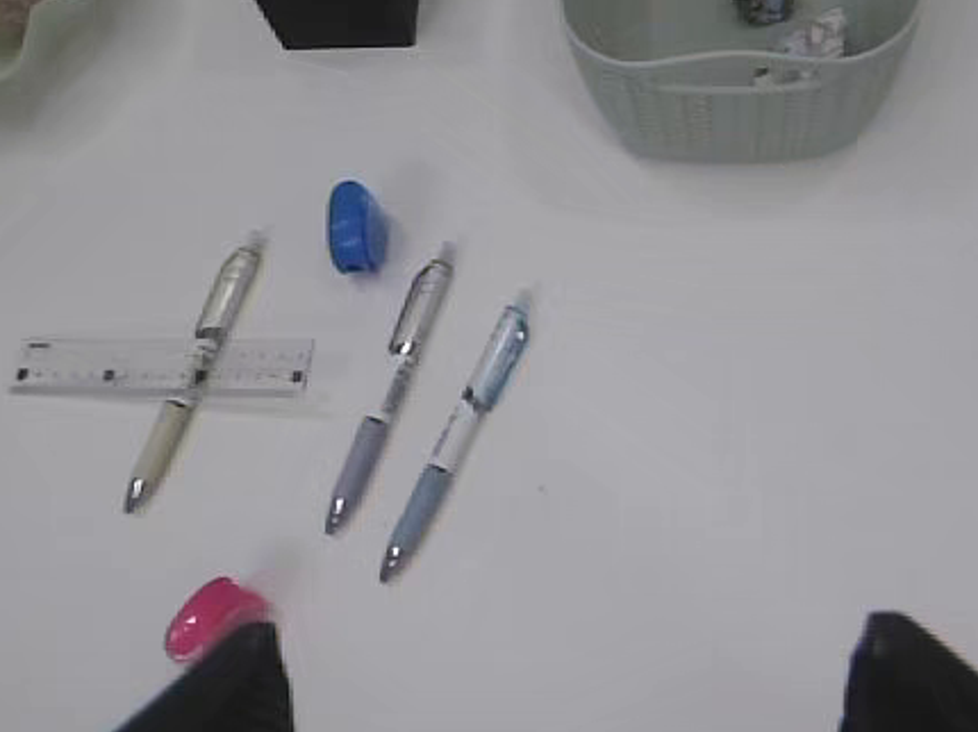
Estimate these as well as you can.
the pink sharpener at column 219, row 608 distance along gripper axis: 11.7 inches
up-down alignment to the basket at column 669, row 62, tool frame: 0.7 inches up
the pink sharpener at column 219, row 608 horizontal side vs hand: Left
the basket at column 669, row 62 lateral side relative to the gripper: Right
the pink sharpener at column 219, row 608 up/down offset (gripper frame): 7.6 inches down
